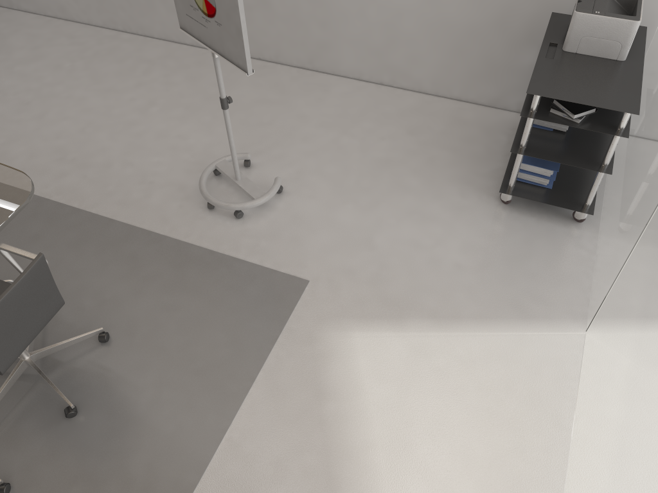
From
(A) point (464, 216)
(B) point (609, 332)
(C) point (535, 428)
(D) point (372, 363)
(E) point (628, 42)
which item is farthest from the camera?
(A) point (464, 216)

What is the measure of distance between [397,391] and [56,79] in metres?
3.94

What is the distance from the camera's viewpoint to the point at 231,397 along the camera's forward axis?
9.27 ft

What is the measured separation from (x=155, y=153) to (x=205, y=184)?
25.1 inches

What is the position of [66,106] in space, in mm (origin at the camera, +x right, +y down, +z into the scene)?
(-2099, -1123, 4557)

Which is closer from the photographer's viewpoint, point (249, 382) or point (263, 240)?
point (249, 382)

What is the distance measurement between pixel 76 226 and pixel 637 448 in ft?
10.7

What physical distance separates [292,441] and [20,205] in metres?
1.72

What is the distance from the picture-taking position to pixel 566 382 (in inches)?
112

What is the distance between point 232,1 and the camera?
8.71ft

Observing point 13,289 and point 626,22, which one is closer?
point 13,289

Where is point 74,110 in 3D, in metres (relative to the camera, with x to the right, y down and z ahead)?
(-2.02, -1.08, 4.52)

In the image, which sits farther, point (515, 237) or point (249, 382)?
point (515, 237)

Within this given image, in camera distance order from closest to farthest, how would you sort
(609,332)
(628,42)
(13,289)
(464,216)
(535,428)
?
(13,289)
(609,332)
(535,428)
(628,42)
(464,216)

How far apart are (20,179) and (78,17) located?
3.30m

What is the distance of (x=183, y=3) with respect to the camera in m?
3.05

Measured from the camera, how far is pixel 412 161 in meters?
4.01

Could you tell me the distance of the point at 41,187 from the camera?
12.8ft

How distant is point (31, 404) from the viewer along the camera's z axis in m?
2.82

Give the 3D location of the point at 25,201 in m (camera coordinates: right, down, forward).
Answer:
(-1.47, -0.22, 2.76)

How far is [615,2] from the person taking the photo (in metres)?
3.30

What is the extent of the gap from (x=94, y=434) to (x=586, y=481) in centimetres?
217

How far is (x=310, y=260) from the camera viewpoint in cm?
342
